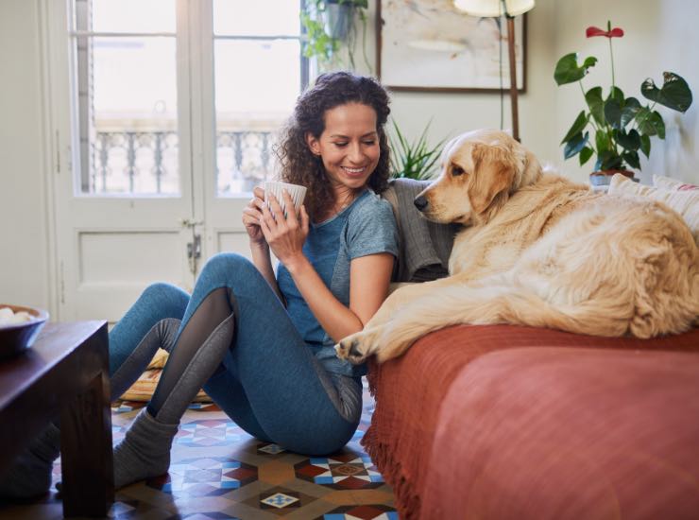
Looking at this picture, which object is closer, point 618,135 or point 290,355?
point 290,355

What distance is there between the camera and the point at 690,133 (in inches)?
93.6

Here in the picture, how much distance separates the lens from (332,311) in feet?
4.83

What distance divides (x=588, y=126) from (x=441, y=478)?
2.69 m

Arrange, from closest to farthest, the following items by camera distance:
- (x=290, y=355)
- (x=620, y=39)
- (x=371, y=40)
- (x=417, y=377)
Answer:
(x=417, y=377) → (x=290, y=355) → (x=620, y=39) → (x=371, y=40)

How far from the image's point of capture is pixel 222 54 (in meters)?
3.59

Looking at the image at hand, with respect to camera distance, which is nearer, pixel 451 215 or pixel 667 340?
pixel 667 340

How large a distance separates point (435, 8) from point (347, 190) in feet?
6.99

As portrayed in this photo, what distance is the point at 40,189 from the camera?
11.5ft

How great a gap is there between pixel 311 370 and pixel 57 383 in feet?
2.03

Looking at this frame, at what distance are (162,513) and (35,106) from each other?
107 inches

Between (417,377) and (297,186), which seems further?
(297,186)

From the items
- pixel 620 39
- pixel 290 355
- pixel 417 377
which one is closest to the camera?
pixel 417 377

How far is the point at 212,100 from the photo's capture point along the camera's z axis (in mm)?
3549

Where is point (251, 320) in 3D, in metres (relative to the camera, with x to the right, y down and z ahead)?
(-0.21, 0.13, 1.47)

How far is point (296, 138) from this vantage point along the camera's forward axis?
1731 mm

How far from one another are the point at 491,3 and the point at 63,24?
209 cm

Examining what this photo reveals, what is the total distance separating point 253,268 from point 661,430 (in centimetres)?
101

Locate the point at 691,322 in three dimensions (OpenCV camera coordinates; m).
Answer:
(0.58, 0.11, 1.19)

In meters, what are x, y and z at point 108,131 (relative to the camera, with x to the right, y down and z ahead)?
(-1.26, -0.67, 3.65)

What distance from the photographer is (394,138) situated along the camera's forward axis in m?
3.57

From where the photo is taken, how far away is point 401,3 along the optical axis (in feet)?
11.4

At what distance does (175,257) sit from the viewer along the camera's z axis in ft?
11.8
